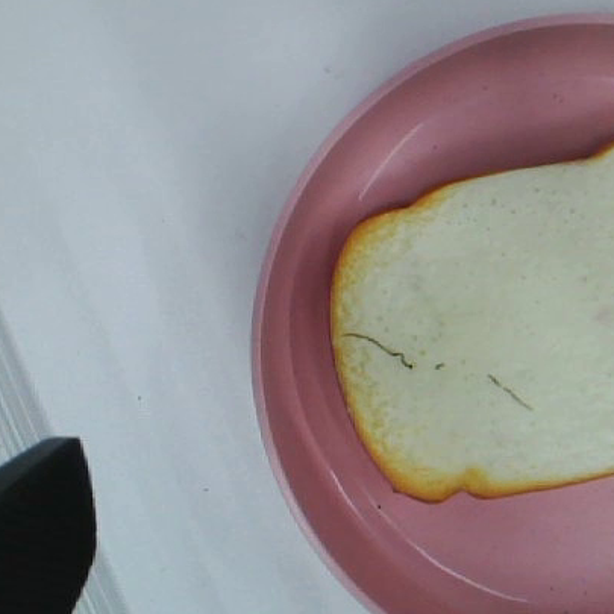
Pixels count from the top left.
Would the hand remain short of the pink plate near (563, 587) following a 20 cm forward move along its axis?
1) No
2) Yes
1)
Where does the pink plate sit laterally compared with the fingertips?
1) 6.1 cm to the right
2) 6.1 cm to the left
1)
